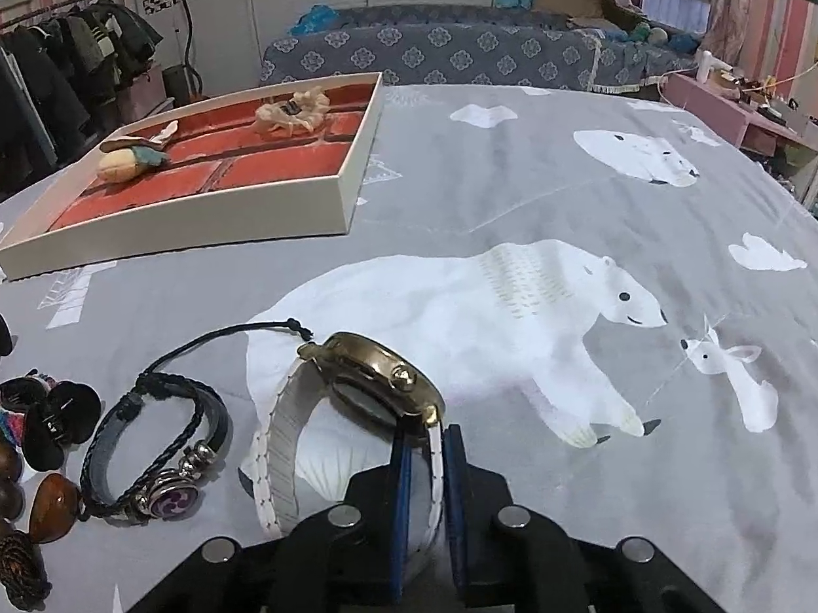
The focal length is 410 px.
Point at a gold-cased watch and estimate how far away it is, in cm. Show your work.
Pixel: (365, 373)
Edge pixels: (321, 344), (437, 424)
Apparent size = sqrt((437 - 321)^2 + (424 - 344)^2) = 141 px
True size ≈ 4.0 cm
Distance from the camera = focal length * true size / apparent size = 410 * 4.0 / 141 = 11.6 cm
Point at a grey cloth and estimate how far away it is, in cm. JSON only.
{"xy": [714, 477], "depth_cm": 10.9}
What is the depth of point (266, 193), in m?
0.183
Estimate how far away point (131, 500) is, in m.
0.102
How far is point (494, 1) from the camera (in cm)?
239.9
